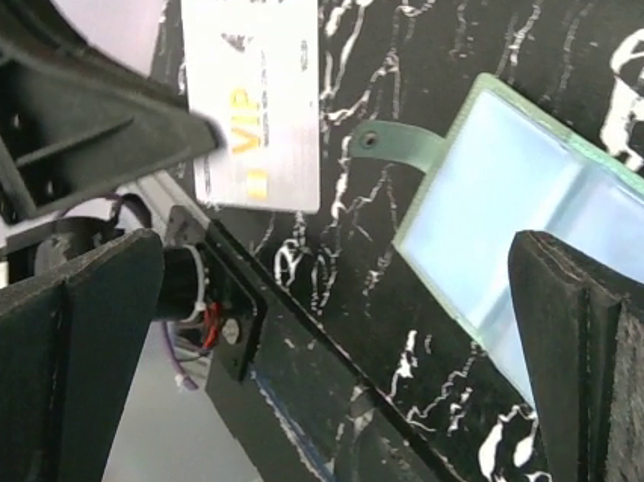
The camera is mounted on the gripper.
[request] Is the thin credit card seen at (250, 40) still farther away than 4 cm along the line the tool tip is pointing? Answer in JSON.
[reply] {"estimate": true}
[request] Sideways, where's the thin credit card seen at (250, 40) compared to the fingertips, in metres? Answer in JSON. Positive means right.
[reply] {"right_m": -0.034}
